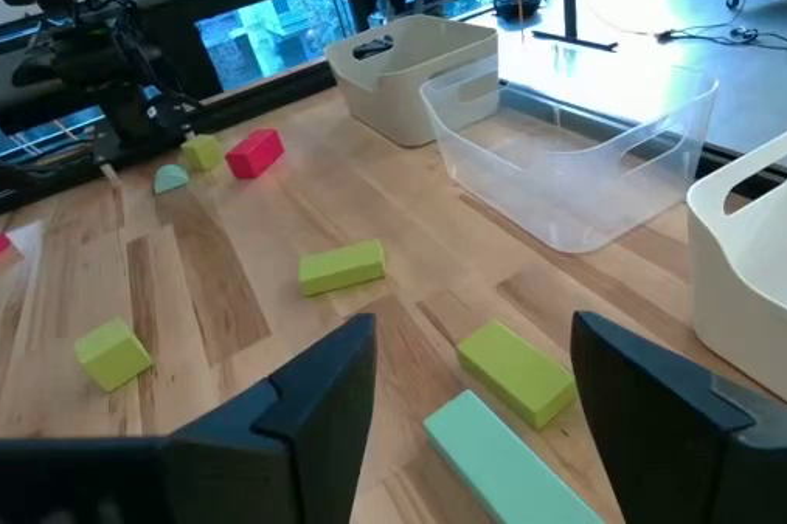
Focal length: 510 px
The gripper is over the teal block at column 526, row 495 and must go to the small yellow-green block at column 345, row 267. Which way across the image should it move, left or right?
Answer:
left
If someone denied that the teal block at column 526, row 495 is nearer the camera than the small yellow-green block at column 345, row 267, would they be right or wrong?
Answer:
wrong
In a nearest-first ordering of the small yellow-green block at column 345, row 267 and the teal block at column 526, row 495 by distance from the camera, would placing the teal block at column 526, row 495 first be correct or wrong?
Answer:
correct
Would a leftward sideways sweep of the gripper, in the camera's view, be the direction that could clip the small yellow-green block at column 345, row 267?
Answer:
yes
